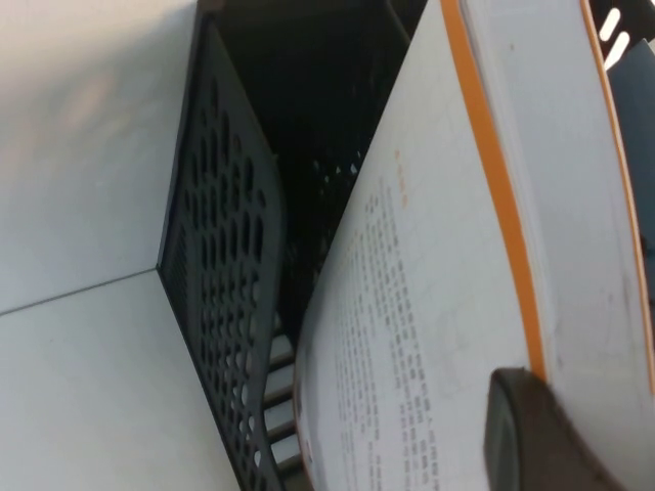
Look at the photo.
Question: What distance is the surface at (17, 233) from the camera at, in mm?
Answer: ~337 millimetres

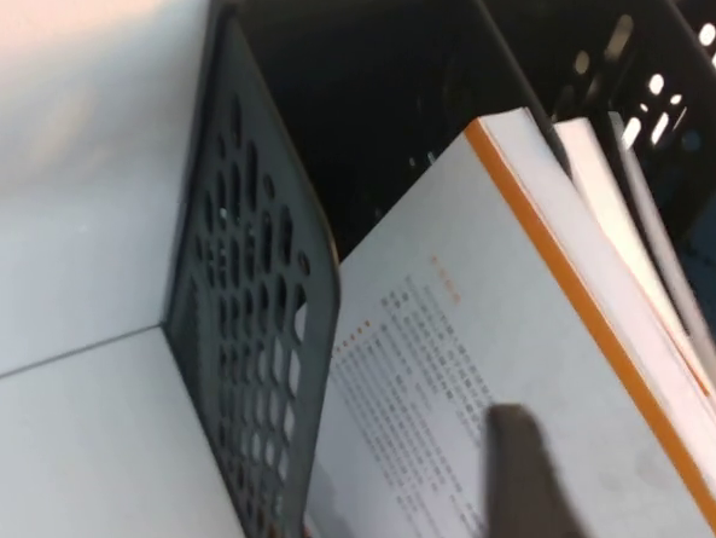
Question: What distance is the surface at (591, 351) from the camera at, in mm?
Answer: ~204 millimetres

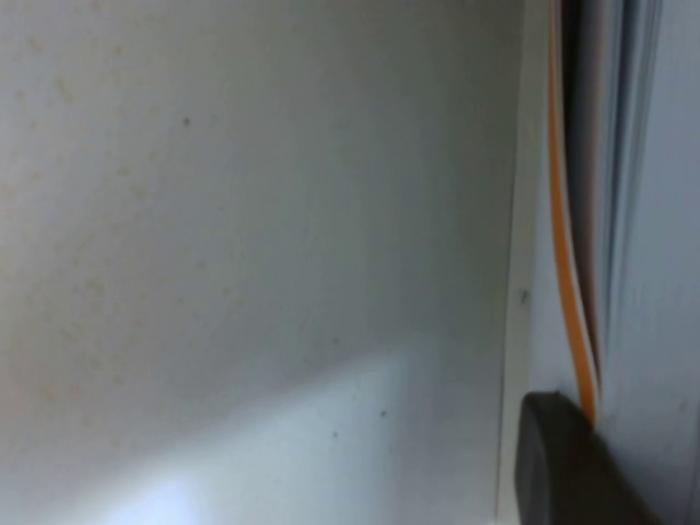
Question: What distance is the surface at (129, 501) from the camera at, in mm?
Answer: ~119 millimetres

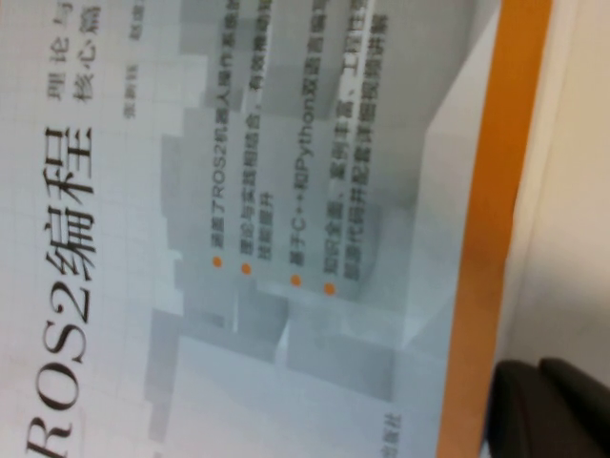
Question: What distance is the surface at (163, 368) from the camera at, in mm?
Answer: ~135 millimetres

